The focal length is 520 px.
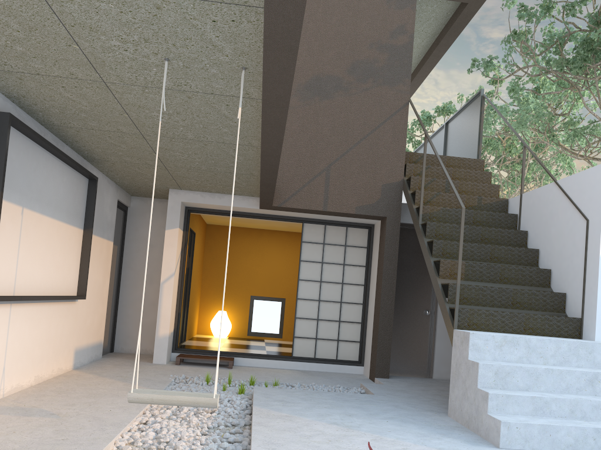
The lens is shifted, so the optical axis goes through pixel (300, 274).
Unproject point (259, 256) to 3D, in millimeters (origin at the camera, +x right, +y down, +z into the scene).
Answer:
(-776, -330, 9721)

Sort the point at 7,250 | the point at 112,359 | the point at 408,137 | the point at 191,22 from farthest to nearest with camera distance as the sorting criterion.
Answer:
the point at 408,137
the point at 112,359
the point at 7,250
the point at 191,22

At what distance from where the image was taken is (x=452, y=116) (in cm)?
811

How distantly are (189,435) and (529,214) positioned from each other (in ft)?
13.8

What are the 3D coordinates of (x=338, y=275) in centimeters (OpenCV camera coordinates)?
(52, 2, 711)

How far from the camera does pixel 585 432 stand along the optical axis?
11.4ft

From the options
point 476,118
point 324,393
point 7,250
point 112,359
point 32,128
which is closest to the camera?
point 7,250

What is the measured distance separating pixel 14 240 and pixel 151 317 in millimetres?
3425

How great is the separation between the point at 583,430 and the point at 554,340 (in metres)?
0.83

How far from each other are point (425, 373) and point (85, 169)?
473 centimetres

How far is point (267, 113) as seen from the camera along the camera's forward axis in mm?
3129

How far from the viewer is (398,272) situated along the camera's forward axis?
6806mm

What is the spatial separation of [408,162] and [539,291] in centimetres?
267

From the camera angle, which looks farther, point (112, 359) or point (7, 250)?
point (112, 359)

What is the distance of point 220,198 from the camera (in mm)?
6546

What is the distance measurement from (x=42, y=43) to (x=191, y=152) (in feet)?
6.53

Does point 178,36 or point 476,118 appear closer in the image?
point 178,36

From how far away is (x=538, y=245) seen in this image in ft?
17.5

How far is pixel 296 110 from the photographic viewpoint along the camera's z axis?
20.9ft

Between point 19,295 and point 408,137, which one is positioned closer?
point 19,295

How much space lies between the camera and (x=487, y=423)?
3635mm

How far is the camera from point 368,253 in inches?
280

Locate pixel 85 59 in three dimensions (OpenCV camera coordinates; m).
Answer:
(-1.21, -1.21, 2.91)
